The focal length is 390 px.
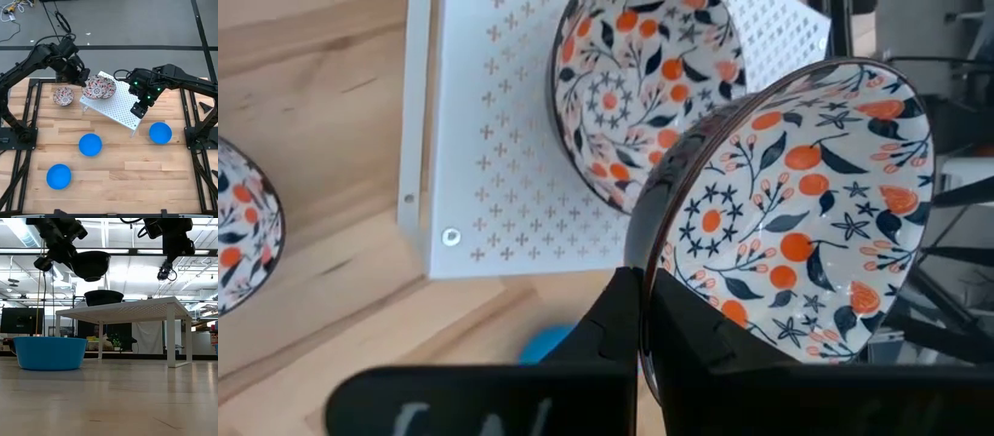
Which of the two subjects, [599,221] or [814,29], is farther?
[814,29]

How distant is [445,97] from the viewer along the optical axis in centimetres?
18.4

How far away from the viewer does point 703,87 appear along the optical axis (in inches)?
8.68

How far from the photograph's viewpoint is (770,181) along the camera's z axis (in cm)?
15.7

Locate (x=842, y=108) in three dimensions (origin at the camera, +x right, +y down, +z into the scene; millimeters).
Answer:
(83, -40, 138)

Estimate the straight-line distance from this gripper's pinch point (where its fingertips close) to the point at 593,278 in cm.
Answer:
31.4

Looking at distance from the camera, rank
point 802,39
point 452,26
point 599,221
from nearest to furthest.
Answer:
point 452,26
point 599,221
point 802,39

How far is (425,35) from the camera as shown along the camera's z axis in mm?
291

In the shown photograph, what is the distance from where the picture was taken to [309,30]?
0.254 meters

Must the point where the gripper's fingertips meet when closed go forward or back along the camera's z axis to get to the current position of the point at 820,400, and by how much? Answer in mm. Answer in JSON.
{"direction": "back", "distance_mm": 74}

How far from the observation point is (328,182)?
0.902 ft

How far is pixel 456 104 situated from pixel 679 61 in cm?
12.1

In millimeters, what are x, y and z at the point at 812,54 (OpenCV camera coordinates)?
(178, -147, 340)

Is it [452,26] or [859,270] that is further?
[452,26]

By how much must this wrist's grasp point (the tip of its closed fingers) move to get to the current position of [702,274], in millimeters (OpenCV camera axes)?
(27, 2, 46)

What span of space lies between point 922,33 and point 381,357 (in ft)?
10.867

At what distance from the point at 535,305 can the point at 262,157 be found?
0.238 m

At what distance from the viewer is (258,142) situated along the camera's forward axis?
0.820 feet

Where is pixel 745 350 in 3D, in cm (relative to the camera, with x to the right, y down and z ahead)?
(2.2, 2.1, 6.3)

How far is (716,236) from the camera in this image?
0.513ft

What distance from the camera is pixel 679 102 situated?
22.9 centimetres

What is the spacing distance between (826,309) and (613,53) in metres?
0.165

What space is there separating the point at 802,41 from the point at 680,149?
295mm

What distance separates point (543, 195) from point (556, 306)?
205 mm

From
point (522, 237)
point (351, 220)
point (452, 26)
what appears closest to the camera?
point (452, 26)

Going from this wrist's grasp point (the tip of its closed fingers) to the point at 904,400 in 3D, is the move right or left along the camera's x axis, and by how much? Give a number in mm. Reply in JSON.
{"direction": "right", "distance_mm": 17}

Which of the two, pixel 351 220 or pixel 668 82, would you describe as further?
pixel 351 220
